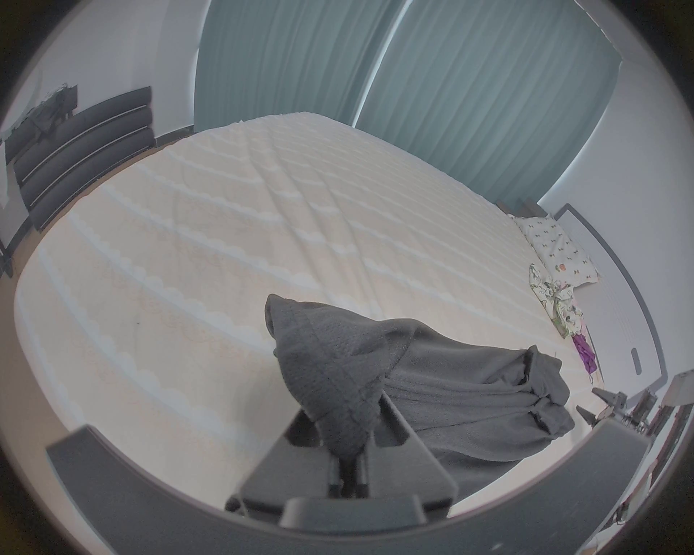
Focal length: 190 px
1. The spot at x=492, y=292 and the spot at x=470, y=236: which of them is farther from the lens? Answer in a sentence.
The spot at x=470, y=236 is the farther one.
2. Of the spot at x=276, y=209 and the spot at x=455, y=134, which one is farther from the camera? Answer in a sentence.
The spot at x=455, y=134 lies farther out.
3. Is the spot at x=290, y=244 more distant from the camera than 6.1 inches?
yes
